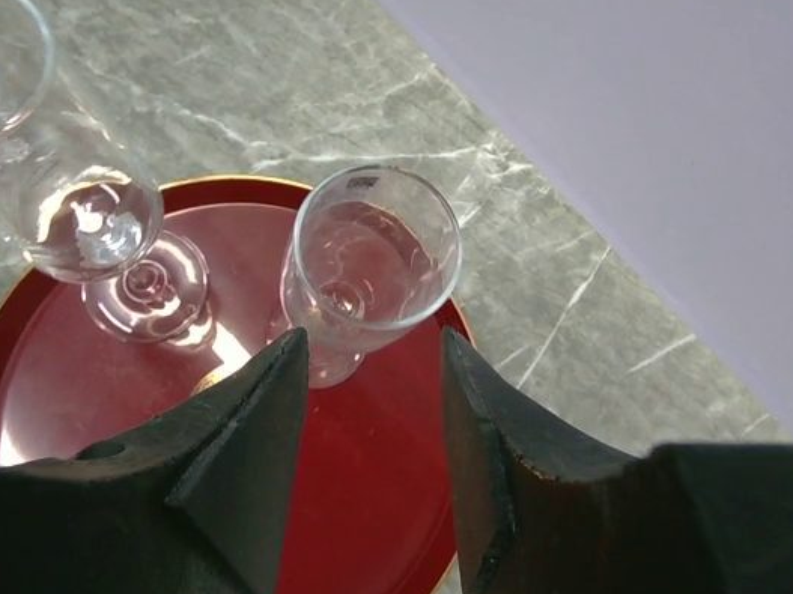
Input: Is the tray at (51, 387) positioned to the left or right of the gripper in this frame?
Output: left
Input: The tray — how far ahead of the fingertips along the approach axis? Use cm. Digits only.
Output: 8.5
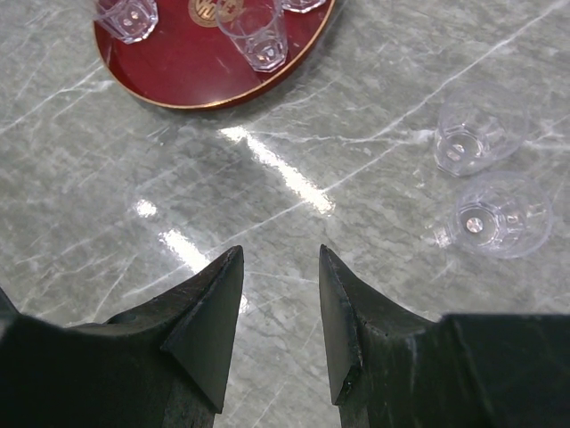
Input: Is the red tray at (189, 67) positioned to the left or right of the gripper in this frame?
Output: left
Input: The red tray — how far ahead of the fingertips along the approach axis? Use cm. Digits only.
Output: 30.9
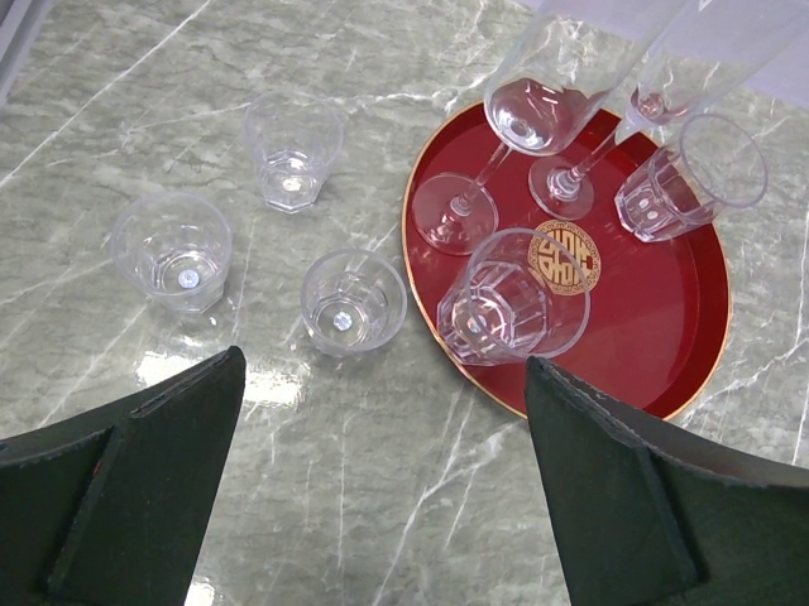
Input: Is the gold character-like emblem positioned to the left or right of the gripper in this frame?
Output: right
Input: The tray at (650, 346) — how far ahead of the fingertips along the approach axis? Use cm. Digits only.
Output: 16.4
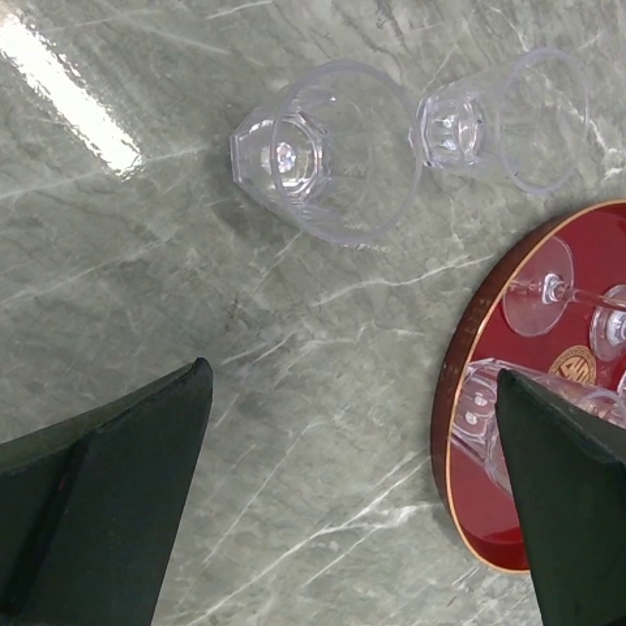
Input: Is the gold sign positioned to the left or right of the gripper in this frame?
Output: right
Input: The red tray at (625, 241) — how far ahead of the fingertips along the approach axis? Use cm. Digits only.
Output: 23.0
